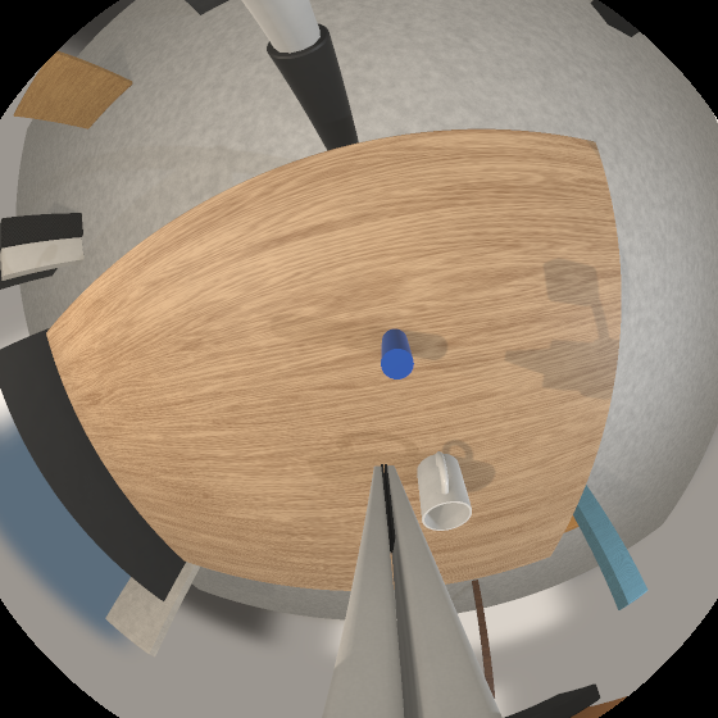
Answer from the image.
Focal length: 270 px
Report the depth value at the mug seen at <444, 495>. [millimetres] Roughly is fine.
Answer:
300 millimeters.
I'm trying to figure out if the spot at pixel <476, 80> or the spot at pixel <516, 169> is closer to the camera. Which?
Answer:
The spot at pixel <516, 169>.
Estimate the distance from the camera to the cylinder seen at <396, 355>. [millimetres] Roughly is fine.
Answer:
250 millimeters.
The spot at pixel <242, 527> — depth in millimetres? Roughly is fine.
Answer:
513 millimeters.
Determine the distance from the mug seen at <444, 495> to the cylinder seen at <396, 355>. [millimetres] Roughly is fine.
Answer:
198 millimeters.
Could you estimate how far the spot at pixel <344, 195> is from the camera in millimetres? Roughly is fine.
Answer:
270 millimeters.
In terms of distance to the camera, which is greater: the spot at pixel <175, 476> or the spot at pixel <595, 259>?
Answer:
The spot at pixel <175, 476>.
